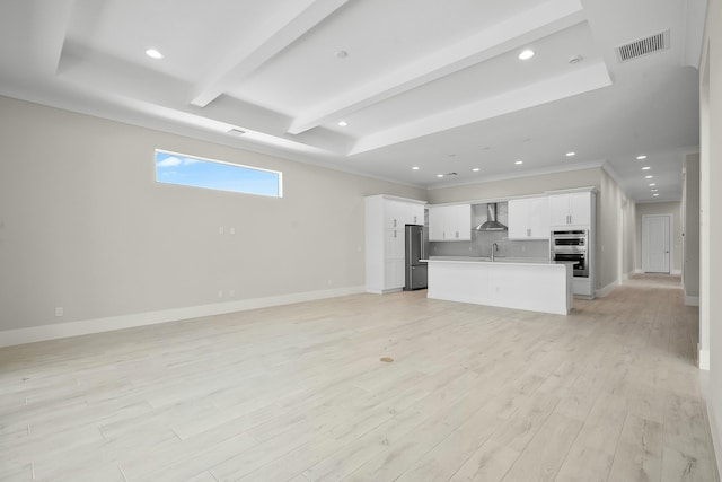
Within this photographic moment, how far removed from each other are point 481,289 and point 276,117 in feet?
15.9

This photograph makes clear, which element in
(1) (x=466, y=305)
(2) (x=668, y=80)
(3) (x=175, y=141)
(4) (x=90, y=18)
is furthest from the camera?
(1) (x=466, y=305)

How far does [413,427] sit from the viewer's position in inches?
82.9

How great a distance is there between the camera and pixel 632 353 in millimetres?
3539

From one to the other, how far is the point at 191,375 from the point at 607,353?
4191mm

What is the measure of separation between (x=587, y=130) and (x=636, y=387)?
4.24 meters

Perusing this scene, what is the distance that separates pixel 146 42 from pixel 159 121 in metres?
1.68

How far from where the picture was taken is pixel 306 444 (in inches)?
75.9

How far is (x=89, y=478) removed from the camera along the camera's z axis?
1659mm

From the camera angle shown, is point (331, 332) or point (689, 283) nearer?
point (331, 332)

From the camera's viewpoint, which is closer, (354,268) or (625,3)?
(625,3)

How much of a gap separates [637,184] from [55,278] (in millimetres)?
13750

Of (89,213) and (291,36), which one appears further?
(89,213)

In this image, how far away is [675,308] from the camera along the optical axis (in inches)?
239

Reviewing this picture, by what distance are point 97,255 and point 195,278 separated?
4.39 ft

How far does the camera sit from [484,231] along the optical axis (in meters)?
9.19

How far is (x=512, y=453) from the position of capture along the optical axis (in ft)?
6.01

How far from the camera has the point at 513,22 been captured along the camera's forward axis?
9.91 ft

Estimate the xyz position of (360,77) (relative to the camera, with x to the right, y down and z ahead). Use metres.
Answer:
(-0.01, -2.05, 4.16)

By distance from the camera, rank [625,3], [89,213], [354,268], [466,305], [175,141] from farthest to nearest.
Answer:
[354,268]
[466,305]
[175,141]
[89,213]
[625,3]

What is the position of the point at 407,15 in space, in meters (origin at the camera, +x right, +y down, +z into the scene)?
(0.43, -2.05, 3.01)

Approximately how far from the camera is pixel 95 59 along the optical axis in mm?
3797

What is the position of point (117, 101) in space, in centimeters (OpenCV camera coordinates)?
(-311, -179, 424)
